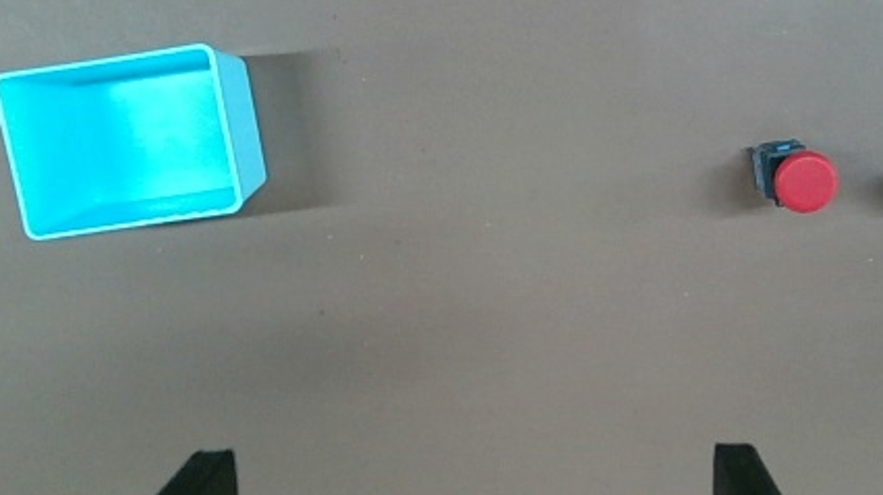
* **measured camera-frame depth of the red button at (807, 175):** 0.497 m
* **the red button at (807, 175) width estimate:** 0.038 m
